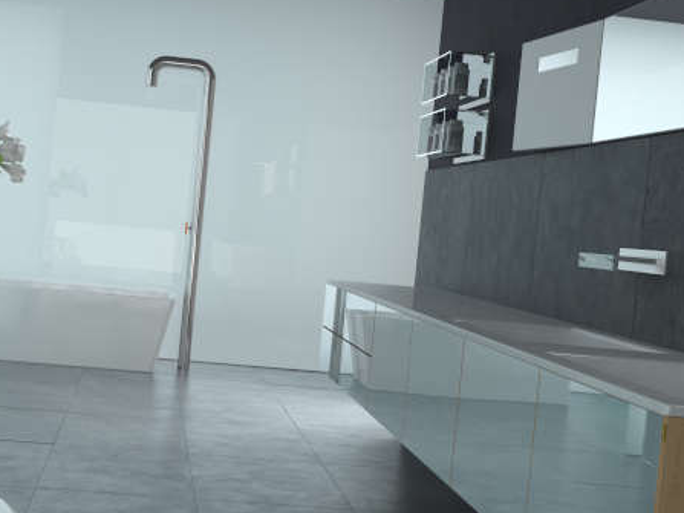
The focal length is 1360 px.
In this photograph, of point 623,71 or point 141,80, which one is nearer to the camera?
point 623,71

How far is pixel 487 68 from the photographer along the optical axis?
7.80m

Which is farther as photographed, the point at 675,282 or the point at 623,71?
the point at 623,71

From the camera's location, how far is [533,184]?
264 inches

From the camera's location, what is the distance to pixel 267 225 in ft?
43.0

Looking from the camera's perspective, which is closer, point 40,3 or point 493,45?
point 493,45

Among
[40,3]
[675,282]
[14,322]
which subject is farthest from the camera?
[40,3]

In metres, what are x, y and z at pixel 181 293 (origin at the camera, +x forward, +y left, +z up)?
(13.01, 1.54, -0.35)

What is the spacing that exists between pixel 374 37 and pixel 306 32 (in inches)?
25.9

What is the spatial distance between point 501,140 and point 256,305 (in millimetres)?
5975

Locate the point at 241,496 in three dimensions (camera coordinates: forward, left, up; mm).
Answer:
(6866, 513, -1219)

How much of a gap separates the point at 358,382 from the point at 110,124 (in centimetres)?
665

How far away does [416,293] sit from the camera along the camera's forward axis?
298 inches

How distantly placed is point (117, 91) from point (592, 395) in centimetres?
1004

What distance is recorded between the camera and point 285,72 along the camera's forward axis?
13080 millimetres

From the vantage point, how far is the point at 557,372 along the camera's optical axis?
3697mm

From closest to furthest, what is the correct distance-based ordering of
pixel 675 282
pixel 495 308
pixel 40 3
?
1. pixel 675 282
2. pixel 495 308
3. pixel 40 3

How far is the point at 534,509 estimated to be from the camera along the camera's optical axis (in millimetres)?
3787

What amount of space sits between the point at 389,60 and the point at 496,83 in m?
5.60

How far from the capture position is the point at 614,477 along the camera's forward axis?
320 centimetres

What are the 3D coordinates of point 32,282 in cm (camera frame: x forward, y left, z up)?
(1173, 269, -23)

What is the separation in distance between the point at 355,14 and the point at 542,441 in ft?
32.2

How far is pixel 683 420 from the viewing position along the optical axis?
295 cm
